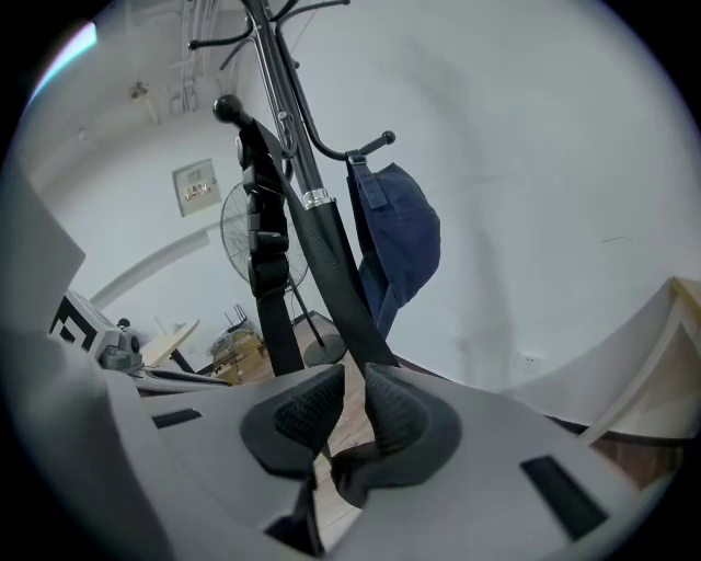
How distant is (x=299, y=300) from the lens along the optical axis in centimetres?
137.4

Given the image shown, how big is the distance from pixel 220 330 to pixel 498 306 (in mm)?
2677

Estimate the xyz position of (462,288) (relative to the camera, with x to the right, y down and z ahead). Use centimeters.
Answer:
(39.3, 2.4, 50.8)

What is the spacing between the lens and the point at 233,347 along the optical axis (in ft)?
5.51

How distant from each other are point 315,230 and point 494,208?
0.48m

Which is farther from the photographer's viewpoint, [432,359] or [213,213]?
[213,213]

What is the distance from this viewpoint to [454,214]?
17.16 inches

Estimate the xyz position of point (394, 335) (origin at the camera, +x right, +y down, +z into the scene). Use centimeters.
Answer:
(27.9, 33.3, 97.2)

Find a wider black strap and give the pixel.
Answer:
[335,278]

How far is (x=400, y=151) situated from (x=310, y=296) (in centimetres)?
213.8

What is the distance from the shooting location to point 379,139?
7.82 inches

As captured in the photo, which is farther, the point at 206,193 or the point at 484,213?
the point at 206,193

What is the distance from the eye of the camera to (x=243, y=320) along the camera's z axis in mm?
1847

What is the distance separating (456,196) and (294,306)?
241.1 centimetres

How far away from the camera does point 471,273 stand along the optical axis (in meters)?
0.47

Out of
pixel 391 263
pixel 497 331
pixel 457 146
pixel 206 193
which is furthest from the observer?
pixel 206 193

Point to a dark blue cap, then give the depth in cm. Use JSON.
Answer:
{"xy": [400, 237], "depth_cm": 18.7}

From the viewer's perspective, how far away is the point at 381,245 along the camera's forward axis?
190 millimetres

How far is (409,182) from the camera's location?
0.608 ft
